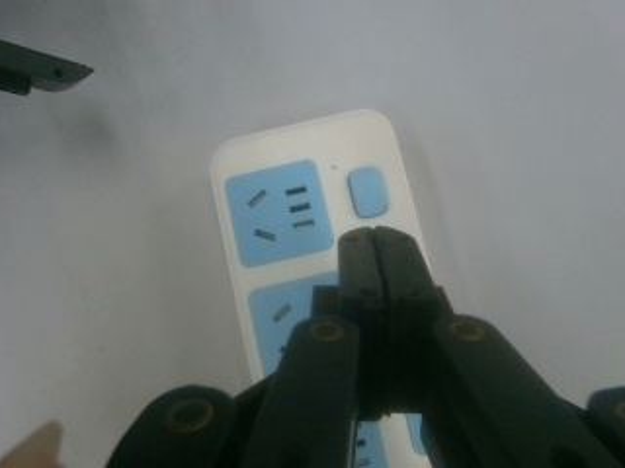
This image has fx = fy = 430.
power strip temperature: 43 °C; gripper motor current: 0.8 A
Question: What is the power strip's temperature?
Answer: 43 °C

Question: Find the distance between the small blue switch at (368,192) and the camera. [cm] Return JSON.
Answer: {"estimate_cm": 15.3}

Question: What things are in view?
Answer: power strip, black gripper, white surface, dark pointed object

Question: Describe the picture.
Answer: A black gripper is held over a white power strip with blue socket panels, which lies on a plain pale surface.

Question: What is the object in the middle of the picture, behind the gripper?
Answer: a white and blue power strip

